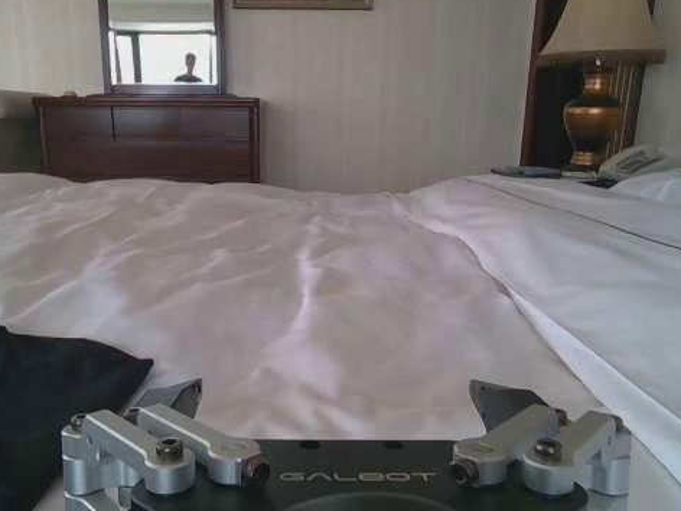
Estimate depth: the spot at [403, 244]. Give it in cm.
81.5 cm
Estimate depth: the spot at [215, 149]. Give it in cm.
291.0 cm
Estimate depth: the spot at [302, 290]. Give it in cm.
64.8 cm
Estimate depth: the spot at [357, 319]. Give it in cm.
54.9 cm
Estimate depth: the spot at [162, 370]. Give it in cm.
45.8 cm
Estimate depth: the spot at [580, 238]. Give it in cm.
67.8 cm
